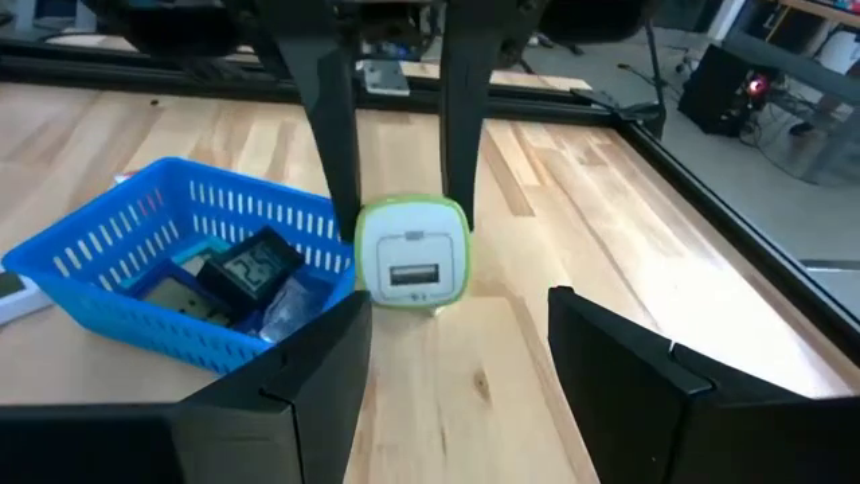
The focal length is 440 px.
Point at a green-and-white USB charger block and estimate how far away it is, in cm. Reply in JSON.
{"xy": [413, 227], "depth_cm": 10.9}
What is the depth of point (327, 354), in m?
0.072
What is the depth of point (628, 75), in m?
3.517
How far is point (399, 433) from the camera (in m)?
0.223
